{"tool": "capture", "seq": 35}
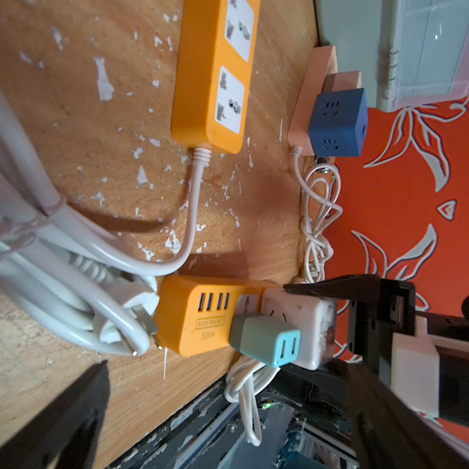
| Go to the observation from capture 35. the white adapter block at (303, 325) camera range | 21.9 centimetres. |
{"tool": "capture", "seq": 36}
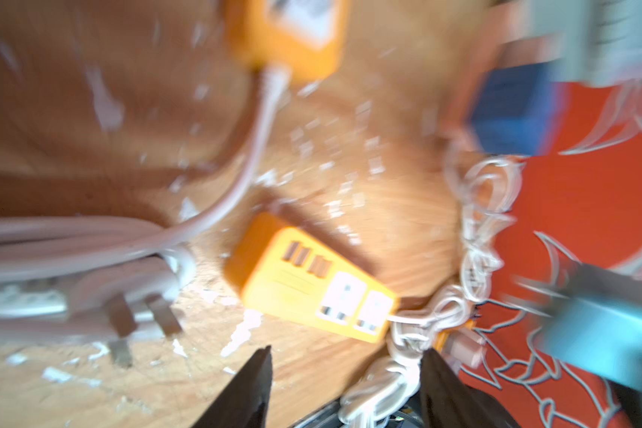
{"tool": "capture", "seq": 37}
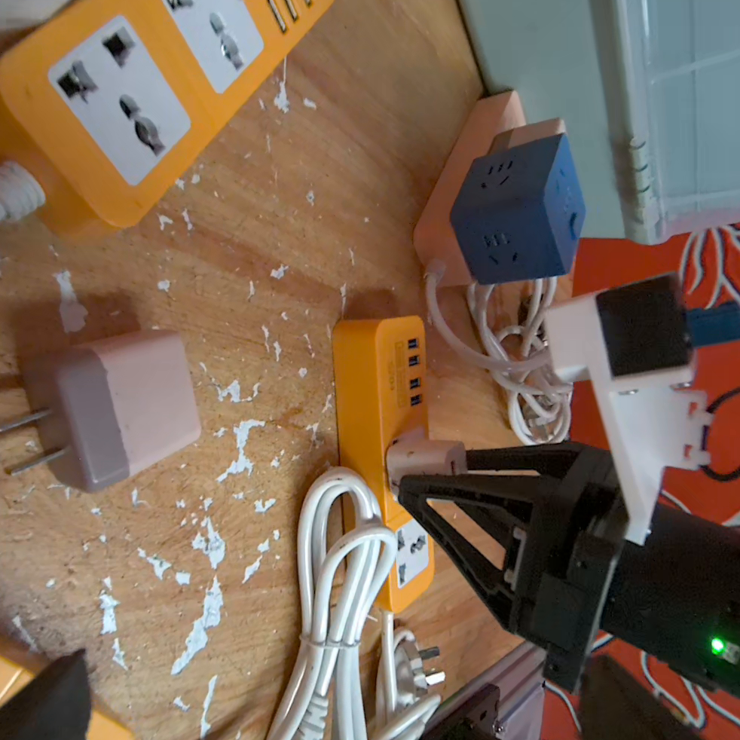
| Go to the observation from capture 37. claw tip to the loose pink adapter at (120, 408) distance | 10.2 centimetres. |
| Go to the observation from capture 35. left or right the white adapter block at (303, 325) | Right. |
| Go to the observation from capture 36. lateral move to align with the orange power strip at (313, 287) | 1.9 centimetres to the left. |
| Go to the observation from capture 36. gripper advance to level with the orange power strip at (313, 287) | 6.9 centimetres. |
